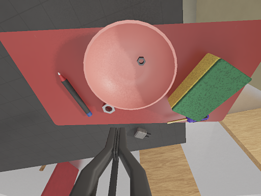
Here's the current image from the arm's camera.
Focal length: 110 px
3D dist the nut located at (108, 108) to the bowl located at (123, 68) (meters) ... 0.104
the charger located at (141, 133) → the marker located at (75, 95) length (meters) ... 0.185
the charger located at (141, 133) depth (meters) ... 0.290
